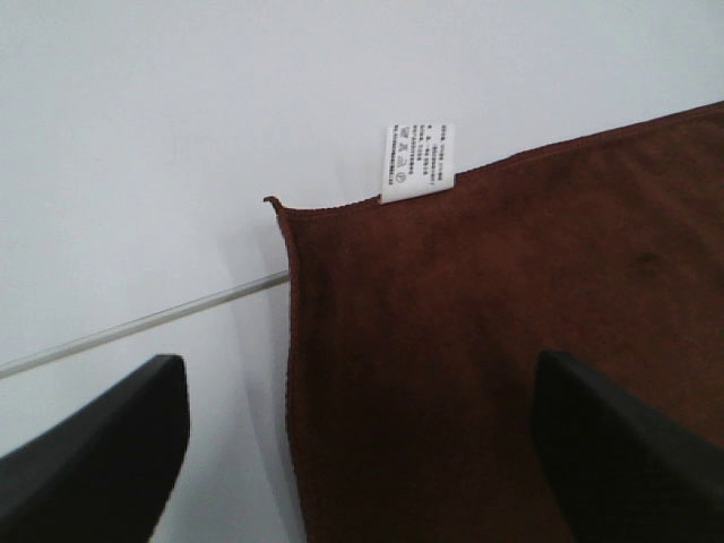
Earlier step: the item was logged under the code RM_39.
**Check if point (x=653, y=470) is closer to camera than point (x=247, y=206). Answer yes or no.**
Yes.

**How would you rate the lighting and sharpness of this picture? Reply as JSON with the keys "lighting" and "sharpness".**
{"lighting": "dim", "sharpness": "slightly soft"}

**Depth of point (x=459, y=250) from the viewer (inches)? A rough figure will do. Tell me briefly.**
Around 8 inches.

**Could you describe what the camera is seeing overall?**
A dark brown cloth lies over a pale, plain surface, with a small white printed label sticking out from its upper edge. A thin line runs across the pale surface and disappears behind the cloth. Two dark, blurry shapes, probably the gripper's fingers, poke in from the lower left and lower right.

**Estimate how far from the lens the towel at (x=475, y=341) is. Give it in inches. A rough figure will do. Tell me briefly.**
Roughly 7 inches.

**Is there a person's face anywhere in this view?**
No, there isn't.

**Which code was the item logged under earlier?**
The item was logged under the code RM_39.

